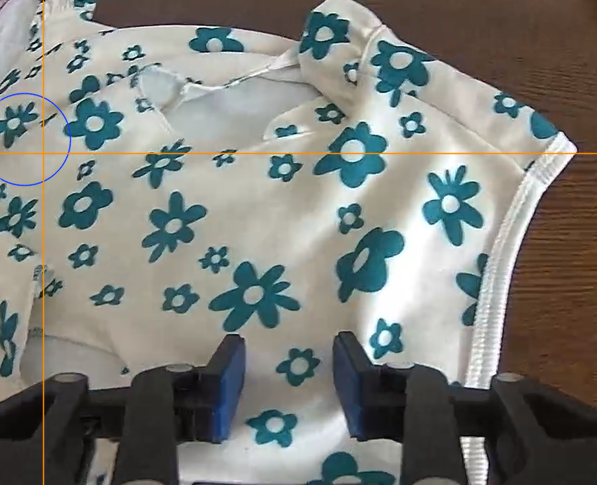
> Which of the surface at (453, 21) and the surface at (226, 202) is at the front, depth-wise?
the surface at (226, 202)
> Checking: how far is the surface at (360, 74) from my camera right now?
roughly 22.5 centimetres
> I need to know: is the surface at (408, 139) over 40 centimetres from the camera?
no
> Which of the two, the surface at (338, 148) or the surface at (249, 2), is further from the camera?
the surface at (249, 2)
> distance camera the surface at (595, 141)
roughly 20.9 centimetres
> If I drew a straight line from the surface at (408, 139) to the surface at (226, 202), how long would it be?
roughly 8.0 centimetres
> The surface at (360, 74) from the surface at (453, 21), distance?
roughly 10.9 centimetres
